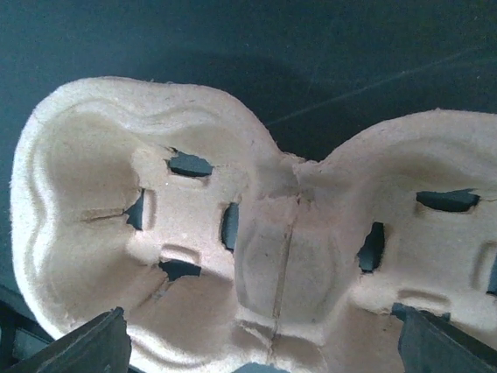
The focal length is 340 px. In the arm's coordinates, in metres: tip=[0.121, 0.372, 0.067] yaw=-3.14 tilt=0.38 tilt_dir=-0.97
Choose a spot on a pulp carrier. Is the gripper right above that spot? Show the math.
Pulp carrier: pixel (276, 263)
Spot straight below the gripper: (274, 310)
Error right in the picture ~ 0.001 m
Error up in the picture ~ 0.016 m
Picture right, in the arm's axes = (cos(yaw), sin(yaw)) = (cos(-3.14), sin(-3.14)) = (-1.000, -0.002)
Picture up, in the arm's axes = (-sin(yaw), cos(yaw)) = (0.002, -1.000)
Move = error right * picture right + error up * picture up = 0.001 * (-1.000, -0.002) + 0.016 * (0.002, -1.000) = (-0.001, -0.016) m
Goal = tip + move = (0.121, 0.372) + (-0.001, -0.016) = (0.120, 0.356) m
Distance to move = sqrt((-0.001)**2 + (-0.016)**2) = 0.016 m
Lined up (within 0.02 m)? 0.016 < 0.02, so yes
